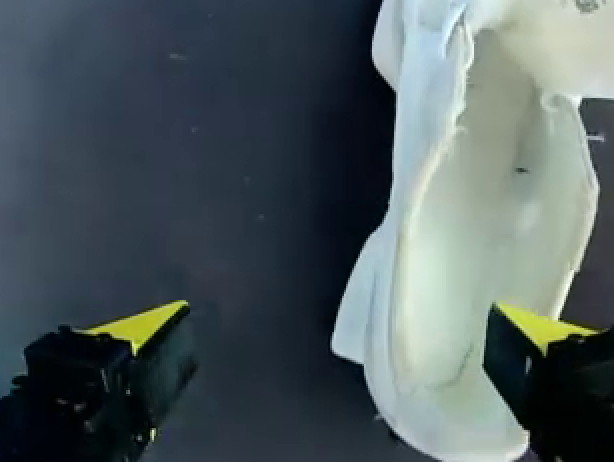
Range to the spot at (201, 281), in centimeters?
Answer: 24.3
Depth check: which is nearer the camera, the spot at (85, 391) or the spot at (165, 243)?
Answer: spot at (85, 391)
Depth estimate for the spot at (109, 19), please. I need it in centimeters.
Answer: 24.3
